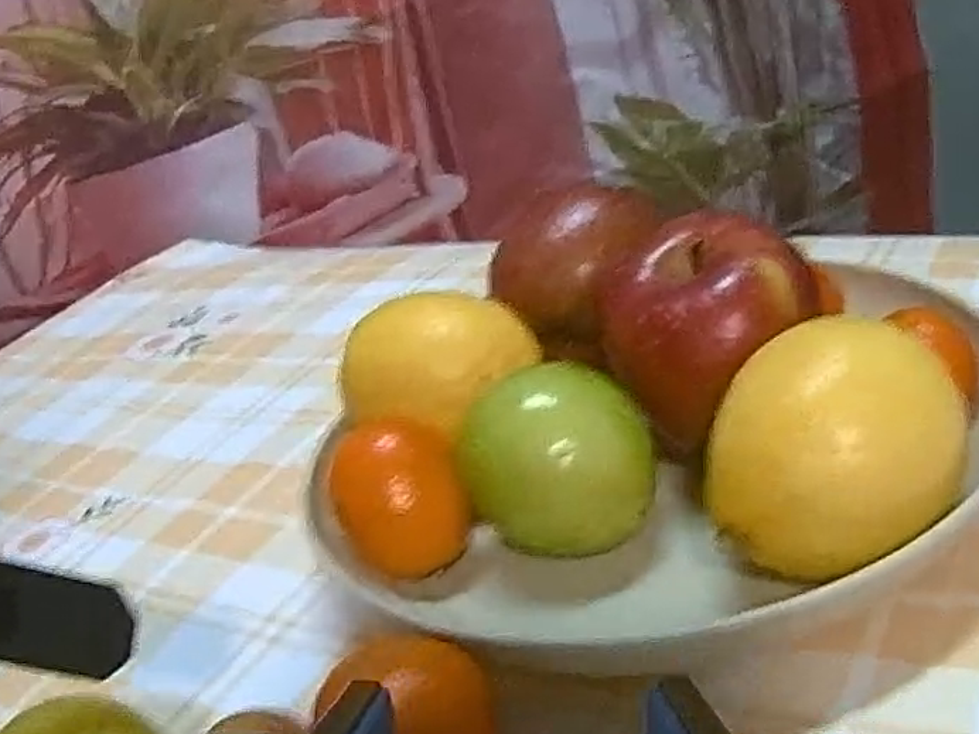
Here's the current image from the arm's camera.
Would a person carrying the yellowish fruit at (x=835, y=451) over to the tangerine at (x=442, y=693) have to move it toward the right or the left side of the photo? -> left
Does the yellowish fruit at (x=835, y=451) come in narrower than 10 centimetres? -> yes
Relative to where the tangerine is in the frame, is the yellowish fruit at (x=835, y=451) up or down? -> up
